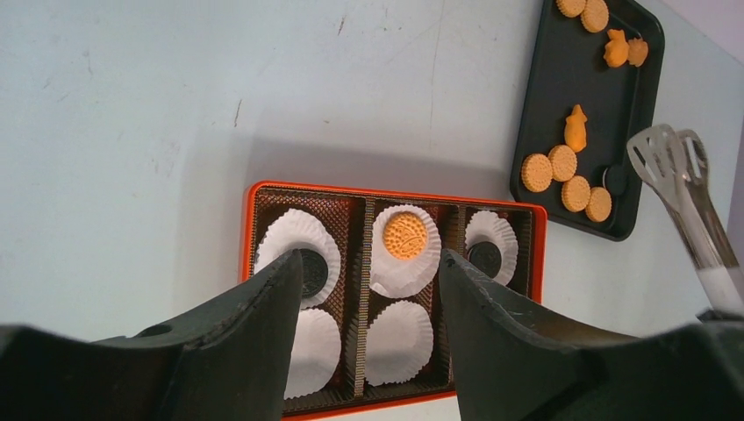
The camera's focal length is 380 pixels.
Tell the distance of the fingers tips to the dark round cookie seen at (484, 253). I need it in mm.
317

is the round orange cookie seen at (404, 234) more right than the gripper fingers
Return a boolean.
true

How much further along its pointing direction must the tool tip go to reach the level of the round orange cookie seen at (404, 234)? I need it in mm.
152

